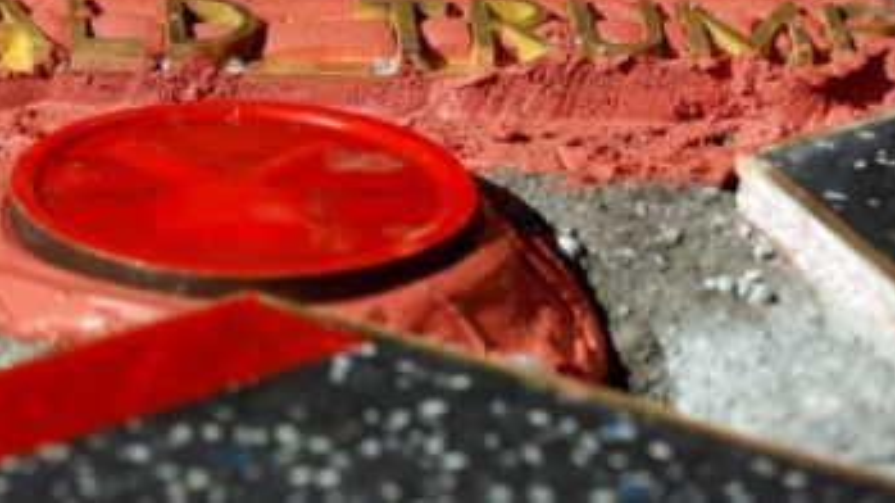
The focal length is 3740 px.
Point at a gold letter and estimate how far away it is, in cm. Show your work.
Position in the image: (750, 42)
Opposite edges: (683, 29), (811, 39)
Size in the image = √((811 - 683)² + (39 - 29)²) = 128 px
Real size ≈ 4.4 cm
Distance = focal length × real size / size in the image = 3740 × 4.4 / 128 = 128.6 cm
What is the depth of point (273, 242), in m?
1.156
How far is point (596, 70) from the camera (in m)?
1.276
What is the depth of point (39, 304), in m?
1.153
